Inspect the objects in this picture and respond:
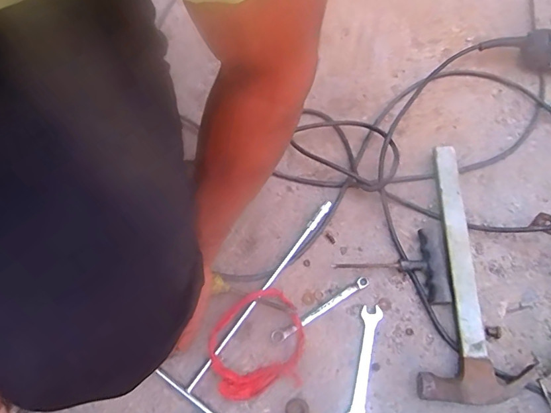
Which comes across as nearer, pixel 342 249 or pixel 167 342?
pixel 167 342

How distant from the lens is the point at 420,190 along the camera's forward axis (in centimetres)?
59.8

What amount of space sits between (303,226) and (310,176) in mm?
82

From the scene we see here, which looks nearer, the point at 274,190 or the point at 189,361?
the point at 189,361

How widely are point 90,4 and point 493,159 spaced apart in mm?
551

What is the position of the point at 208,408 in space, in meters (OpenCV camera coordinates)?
(-0.073, 0.223, 0.474)

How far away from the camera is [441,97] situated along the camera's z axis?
2.236ft

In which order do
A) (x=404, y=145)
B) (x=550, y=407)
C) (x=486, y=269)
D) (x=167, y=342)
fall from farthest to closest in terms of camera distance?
(x=404, y=145), (x=486, y=269), (x=550, y=407), (x=167, y=342)

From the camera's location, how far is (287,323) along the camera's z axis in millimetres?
515

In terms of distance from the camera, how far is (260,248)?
56.9 centimetres

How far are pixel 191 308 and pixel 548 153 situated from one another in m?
0.57

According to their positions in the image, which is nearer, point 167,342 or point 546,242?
point 167,342

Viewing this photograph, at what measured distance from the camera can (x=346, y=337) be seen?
51.6cm

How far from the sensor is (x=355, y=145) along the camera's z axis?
0.65 meters

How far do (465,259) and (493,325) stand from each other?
8.4 cm

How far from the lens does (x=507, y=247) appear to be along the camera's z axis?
56.1 centimetres

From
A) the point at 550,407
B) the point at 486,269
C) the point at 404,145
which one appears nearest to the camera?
the point at 550,407

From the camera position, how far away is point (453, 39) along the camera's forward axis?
72.9 centimetres

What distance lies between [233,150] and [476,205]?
0.38 metres

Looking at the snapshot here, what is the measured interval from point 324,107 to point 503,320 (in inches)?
15.13

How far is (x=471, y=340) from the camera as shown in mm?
483

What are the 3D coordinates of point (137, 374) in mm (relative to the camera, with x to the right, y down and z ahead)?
(-96, 117, 298)

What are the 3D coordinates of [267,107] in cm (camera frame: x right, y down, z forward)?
(-0.7, -7.8, 34.1)
